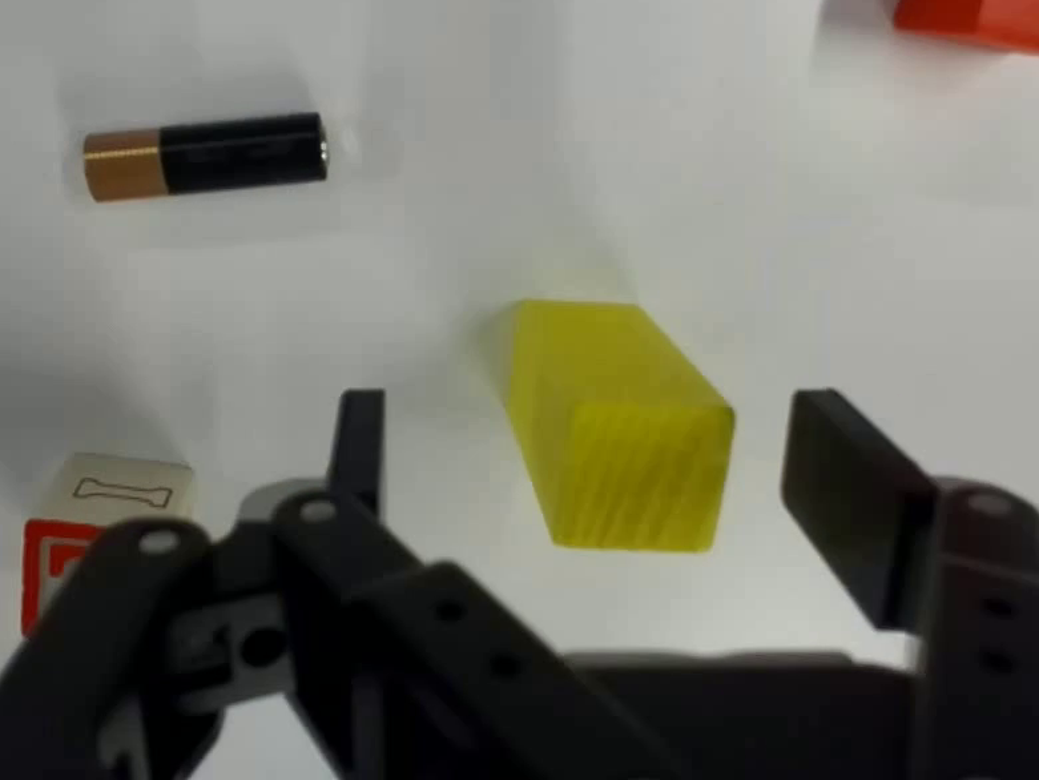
Teleop here, how wide is the battery so I can set the jaws in meters? Number only.
=> 0.013
Q: distance between the battery located at (x=205, y=157) and the yellow block located at (x=637, y=461) in meters? Number only.
=> 0.097
What is the maximum extent of the battery in meters? Number only.
=> 0.046
